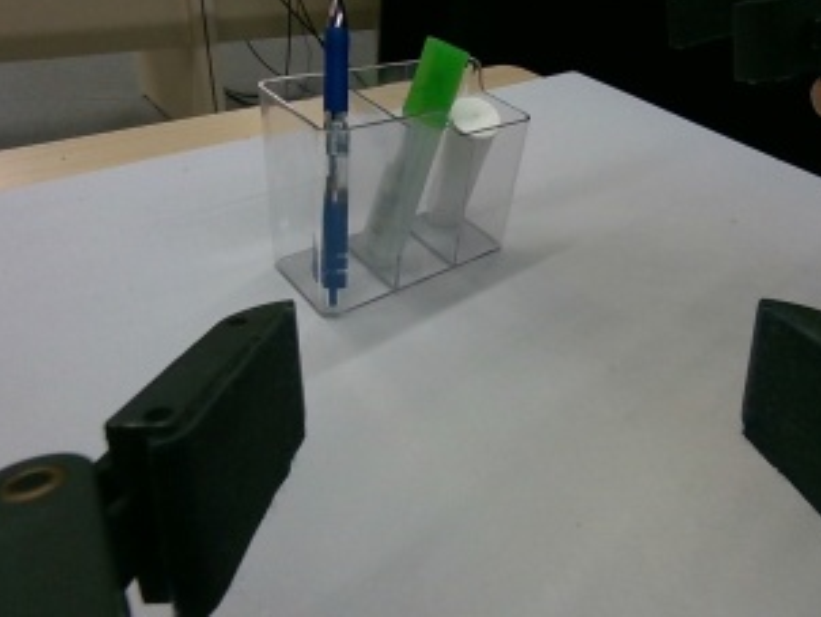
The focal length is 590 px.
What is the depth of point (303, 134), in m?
0.248
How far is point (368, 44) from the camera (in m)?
1.903
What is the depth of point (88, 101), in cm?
196.4
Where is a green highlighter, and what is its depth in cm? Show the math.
Location: (444, 61)
Endpoints: (374, 267), (448, 45)
Apparent span = √((448 - 374)² + (267 - 45)²) = 234 px
Physical span ≈ 11.3 cm
Distance = focal length × physical span / apparent span = 590 × 11.3 / 234 = 28.5 cm
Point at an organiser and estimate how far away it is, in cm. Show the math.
Location: (433, 175)
Endpoints: (269, 200), (517, 169)
Apparent span = √((517 - 269)² + (200 - 169)²) = 250 px
Physical span ≈ 13.1 cm
Distance = focal length × physical span / apparent span = 590 × 13.1 / 250 = 30.9 cm
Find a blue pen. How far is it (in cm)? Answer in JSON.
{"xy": [335, 91], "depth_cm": 27.4}
